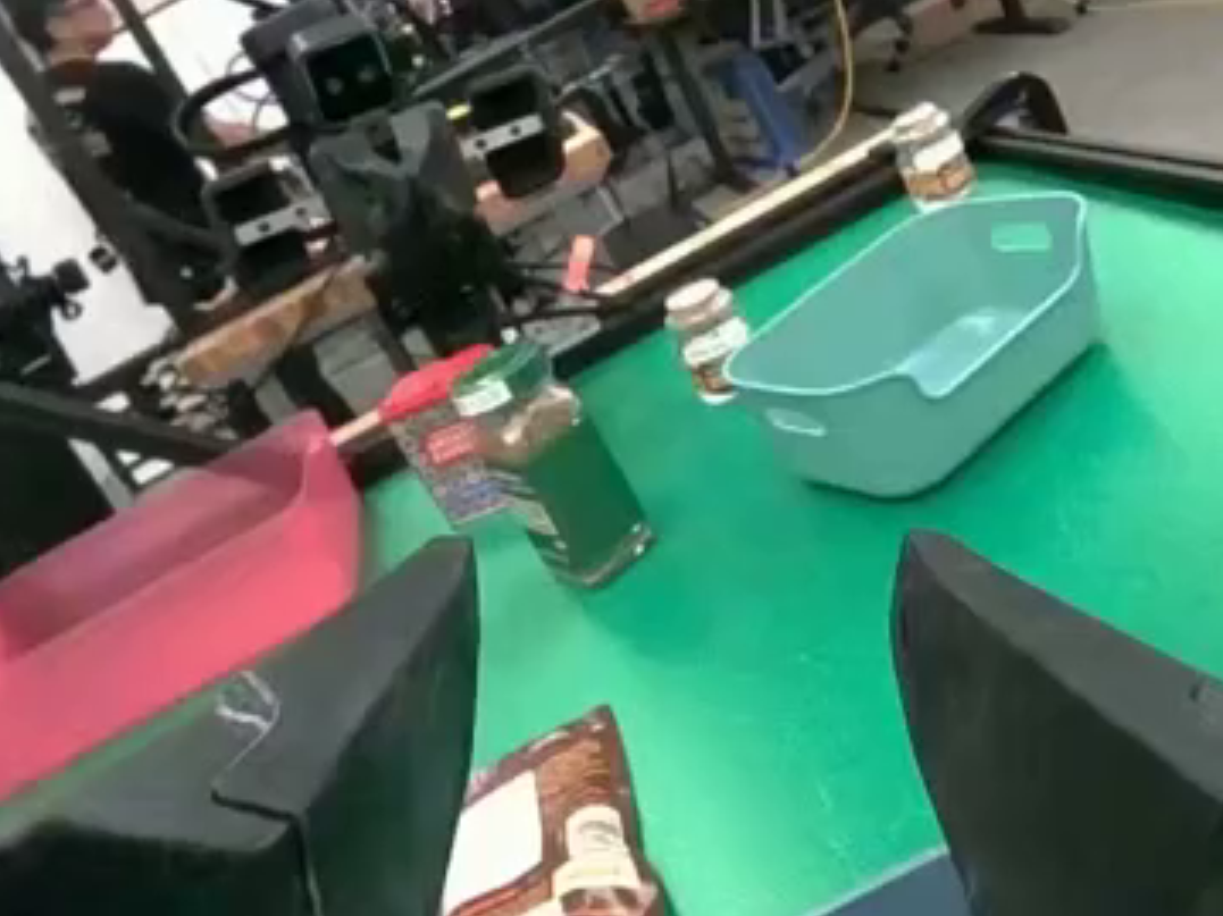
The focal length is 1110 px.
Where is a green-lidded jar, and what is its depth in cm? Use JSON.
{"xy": [546, 451], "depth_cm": 47.4}
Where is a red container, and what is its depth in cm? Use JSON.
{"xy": [182, 587], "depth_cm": 58.3}
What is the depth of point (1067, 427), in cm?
42.7
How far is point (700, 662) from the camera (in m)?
0.41
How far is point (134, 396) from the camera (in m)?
1.87
